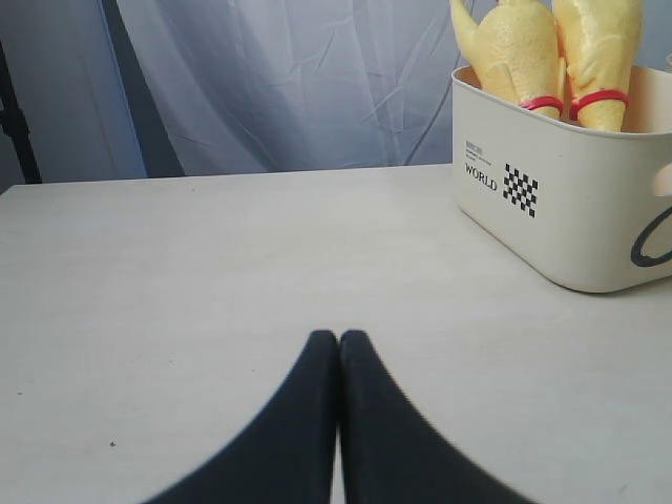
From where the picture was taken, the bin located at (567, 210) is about 406 mm away.
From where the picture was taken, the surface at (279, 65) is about 837 mm away.
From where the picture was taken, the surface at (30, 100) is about 901 mm away.
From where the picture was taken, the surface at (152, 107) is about 939 mm away.
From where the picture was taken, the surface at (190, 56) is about 852 mm away.
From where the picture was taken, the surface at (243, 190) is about 671 mm away.
